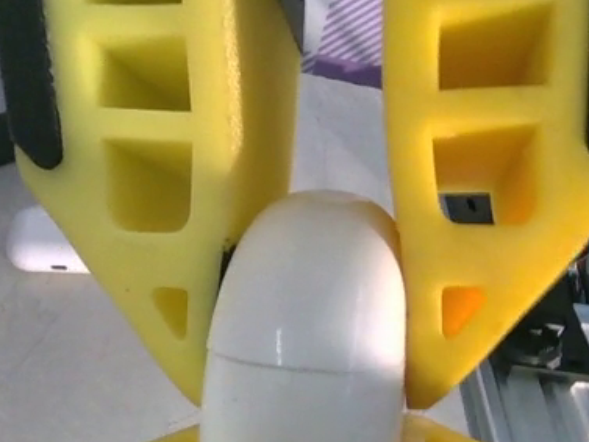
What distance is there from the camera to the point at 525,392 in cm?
36.3

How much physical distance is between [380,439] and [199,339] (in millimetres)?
24

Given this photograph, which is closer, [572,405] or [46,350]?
[46,350]

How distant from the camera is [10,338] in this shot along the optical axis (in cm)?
31.5

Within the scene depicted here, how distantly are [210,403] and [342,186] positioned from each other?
42.3cm

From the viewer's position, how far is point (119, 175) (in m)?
0.072

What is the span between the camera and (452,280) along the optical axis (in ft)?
0.211

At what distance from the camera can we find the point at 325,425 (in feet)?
0.185

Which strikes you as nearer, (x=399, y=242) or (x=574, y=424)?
(x=399, y=242)

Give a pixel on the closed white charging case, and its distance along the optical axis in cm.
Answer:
(306, 378), 5.7 cm

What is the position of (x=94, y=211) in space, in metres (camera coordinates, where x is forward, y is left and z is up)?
(0.070, 0.023, 0.001)

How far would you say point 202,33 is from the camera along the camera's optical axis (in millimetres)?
63

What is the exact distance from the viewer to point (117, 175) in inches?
2.80

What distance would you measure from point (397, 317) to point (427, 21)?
0.030 m

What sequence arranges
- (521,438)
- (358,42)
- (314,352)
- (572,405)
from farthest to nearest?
(358,42)
(572,405)
(521,438)
(314,352)

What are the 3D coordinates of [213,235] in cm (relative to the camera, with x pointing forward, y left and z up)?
(6.8, 0.9, -0.2)

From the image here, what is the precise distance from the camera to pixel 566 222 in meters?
0.061

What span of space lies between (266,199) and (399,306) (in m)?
0.030
